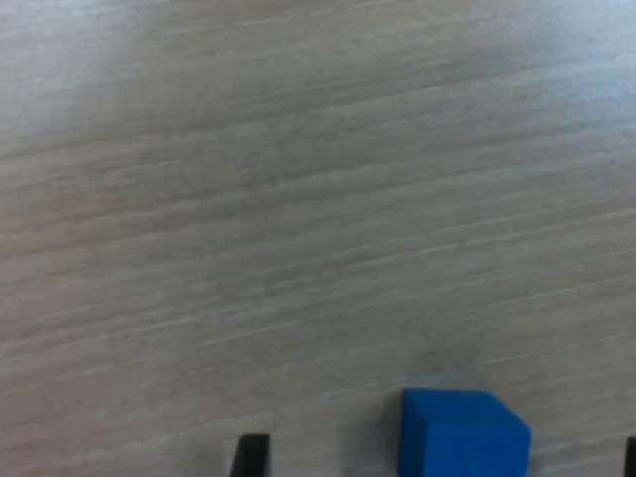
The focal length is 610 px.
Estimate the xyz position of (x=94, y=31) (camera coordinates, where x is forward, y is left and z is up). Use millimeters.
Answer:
(156, 56, 53)

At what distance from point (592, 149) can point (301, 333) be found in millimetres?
94

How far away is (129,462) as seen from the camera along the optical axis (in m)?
0.165

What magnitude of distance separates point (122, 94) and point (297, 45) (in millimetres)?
47

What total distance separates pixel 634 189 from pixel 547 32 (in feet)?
0.162

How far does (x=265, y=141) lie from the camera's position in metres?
0.161

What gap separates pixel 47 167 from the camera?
0.157 metres

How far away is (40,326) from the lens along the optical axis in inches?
6.31

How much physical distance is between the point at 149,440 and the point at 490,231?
108 millimetres

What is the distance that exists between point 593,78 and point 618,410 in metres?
0.093

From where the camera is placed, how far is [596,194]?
0.554ft

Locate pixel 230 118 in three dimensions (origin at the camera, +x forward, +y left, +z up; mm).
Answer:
(160, 23, 32)

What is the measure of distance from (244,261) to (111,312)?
0.122ft

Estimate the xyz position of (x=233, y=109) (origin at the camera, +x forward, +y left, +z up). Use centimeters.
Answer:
(16.0, 2.2, 3.4)

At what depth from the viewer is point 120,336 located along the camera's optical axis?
16.2cm

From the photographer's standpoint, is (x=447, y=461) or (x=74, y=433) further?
(x=74, y=433)

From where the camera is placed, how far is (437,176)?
0.542 ft

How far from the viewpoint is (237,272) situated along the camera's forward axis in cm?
16.3

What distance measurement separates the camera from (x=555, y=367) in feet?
0.562

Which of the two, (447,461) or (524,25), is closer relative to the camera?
(447,461)
